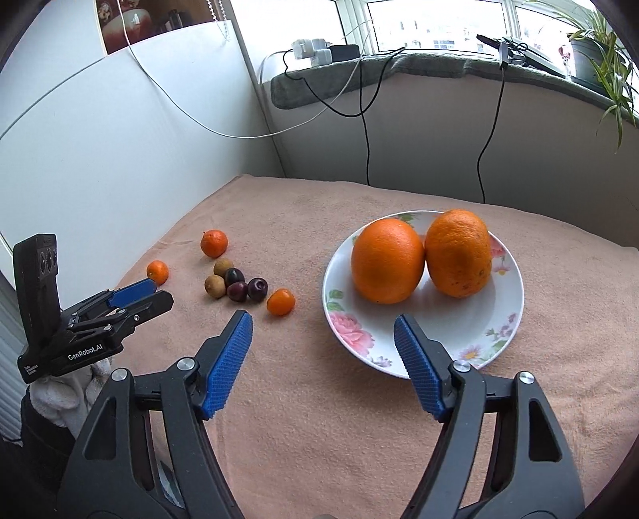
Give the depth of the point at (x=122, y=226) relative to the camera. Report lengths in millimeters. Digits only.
334
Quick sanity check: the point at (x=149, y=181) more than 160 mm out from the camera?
Yes.
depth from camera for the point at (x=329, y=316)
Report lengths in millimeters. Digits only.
190
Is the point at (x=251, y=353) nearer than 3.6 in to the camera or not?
No.
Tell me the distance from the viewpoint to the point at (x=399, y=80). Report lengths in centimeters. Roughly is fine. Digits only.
33
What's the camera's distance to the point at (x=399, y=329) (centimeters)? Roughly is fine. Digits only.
10
